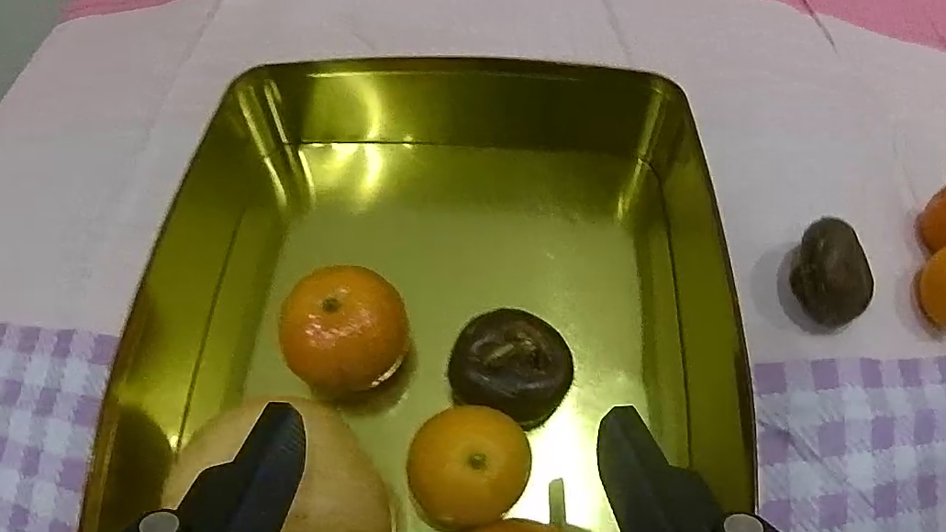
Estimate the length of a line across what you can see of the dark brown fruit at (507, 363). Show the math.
True span ≈ 3.8 cm
Edges: (454, 343), (569, 387)
Apparent span = √((569 − 454)² + (387 − 343)²) = 123 px
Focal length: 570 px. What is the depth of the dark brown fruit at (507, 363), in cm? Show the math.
Depth = focal length × true span ÷ apparent span = 570 × 3.8 ÷ 123 = 17.6 cm
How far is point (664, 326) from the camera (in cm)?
19.2
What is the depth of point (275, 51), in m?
0.283
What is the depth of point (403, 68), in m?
0.202
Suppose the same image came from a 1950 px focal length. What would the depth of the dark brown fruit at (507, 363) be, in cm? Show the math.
Depth = focal length × true span ÷ apparent span = 1950 × 3.8 ÷ 123 = 60.2 cm
